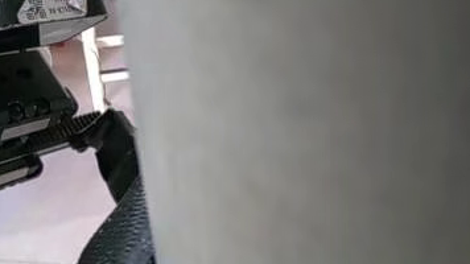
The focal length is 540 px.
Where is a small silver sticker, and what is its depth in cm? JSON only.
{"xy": [50, 7], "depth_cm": 15.4}
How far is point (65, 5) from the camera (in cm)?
15.6
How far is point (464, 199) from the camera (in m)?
0.051
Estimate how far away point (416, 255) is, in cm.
5.4
